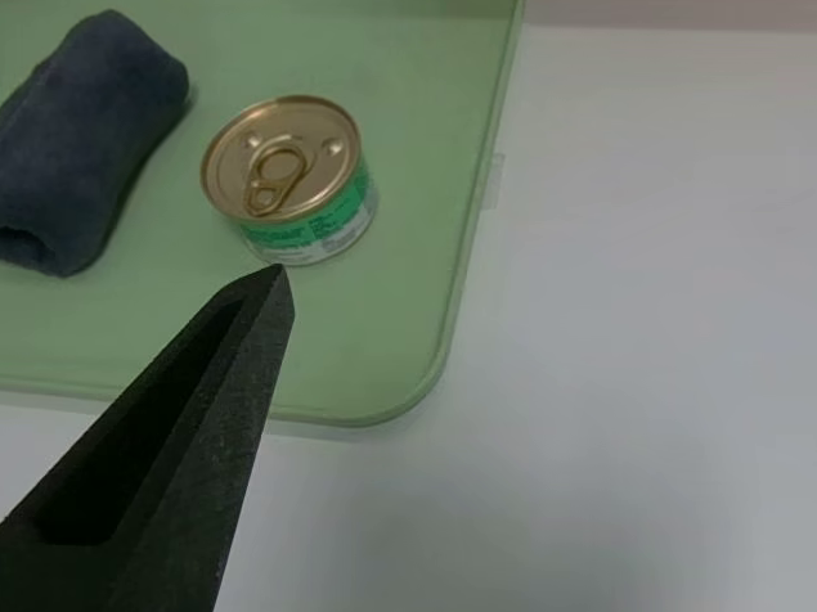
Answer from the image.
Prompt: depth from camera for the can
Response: 0.328 meters

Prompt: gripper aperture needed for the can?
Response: 0.062 meters

